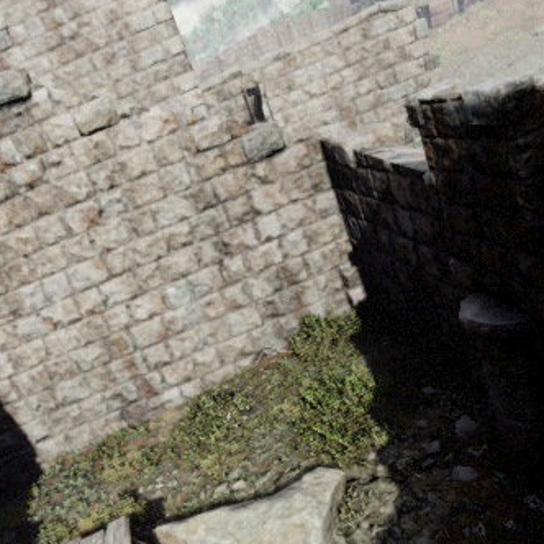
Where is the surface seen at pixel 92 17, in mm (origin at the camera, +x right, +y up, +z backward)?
(-4264, 6088, -11873)

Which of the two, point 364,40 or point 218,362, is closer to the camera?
point 218,362

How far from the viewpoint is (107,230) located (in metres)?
8.58

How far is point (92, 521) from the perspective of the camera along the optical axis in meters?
7.40

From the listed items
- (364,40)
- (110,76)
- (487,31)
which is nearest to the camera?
(110,76)

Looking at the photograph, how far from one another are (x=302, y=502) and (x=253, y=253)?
4.54 meters

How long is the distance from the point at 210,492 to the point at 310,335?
139 inches

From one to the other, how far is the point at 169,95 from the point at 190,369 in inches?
275

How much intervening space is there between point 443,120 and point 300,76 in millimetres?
9855

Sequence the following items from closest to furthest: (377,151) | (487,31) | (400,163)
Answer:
(400,163) → (377,151) → (487,31)

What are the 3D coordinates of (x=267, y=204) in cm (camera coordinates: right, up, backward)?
(-11, 120, -932)

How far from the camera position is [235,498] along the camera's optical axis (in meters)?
6.93

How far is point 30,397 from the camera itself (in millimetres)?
8904

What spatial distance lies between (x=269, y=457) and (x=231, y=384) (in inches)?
91.0

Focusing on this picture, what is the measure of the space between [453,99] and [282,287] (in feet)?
17.8

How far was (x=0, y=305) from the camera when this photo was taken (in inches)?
329

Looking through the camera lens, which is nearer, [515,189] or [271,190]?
[515,189]

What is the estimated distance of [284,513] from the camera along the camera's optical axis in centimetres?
597

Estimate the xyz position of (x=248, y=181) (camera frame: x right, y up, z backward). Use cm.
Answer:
(-45, 157, -912)

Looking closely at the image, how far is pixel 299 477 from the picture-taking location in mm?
6951

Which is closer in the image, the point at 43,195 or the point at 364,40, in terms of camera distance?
the point at 43,195

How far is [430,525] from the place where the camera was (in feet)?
18.8

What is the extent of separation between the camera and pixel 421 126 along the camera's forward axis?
17.7 ft
